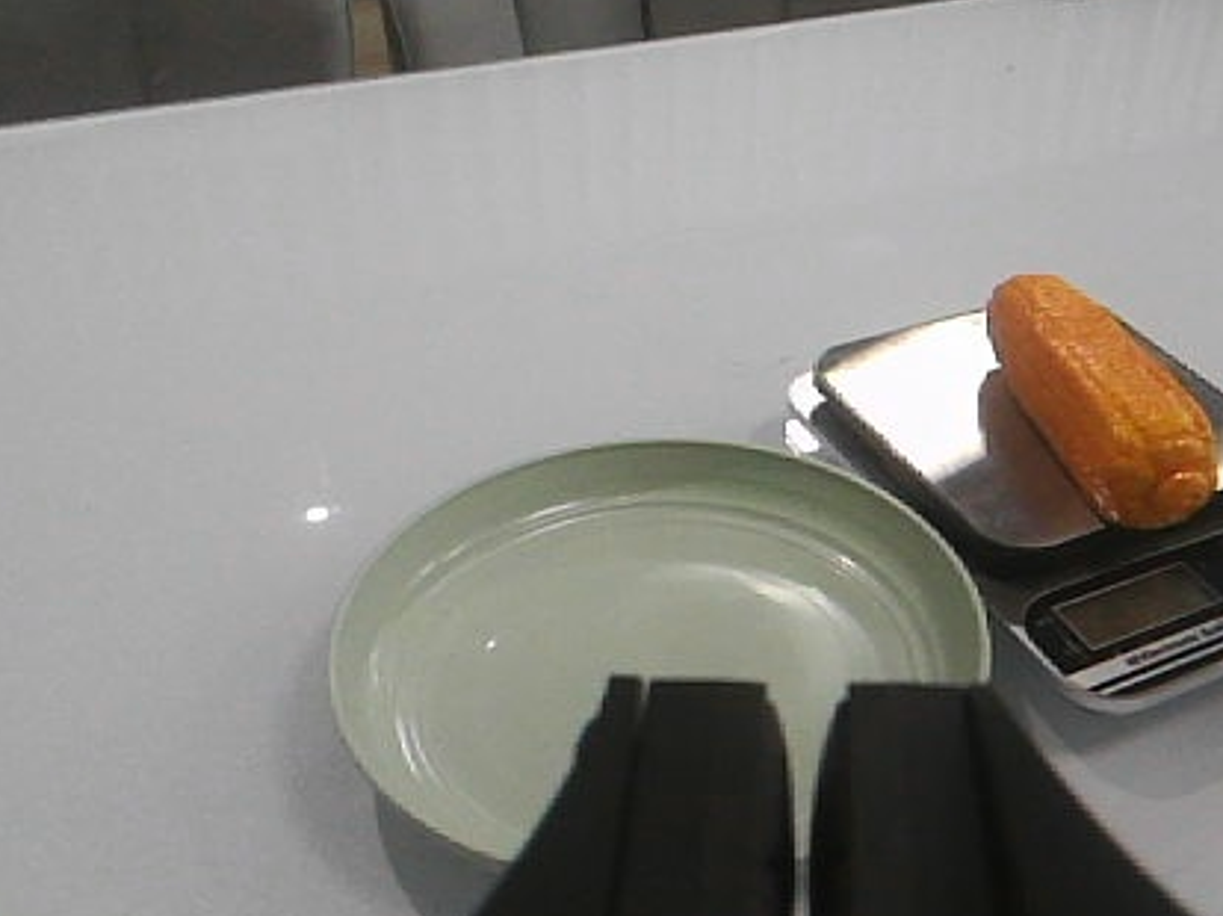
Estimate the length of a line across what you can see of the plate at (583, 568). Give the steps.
True size ~ 19.6 cm
Edges: (333, 665), (985, 626)
Size in the image = sqrt((985 - 333)**2 + (665 - 626)**2) = 653 px
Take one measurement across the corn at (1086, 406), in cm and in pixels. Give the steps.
True size ~ 4.6 cm
Edges: (1043, 439), (1152, 358)
Size in the image = sqrt((1152 - 1043)**2 + (439 - 358)**2) = 136 px
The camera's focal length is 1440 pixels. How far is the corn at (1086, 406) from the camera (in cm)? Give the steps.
Distance = focal length * true size / size in the image = 1440 * 4.6 / 136 = 48.7 cm
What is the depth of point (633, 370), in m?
0.624
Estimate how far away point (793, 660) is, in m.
0.465
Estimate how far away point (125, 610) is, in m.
0.485
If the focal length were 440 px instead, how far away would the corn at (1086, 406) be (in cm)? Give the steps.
Distance = focal length * true size / size in the image = 440 * 4.6 / 136 = 14.9 cm
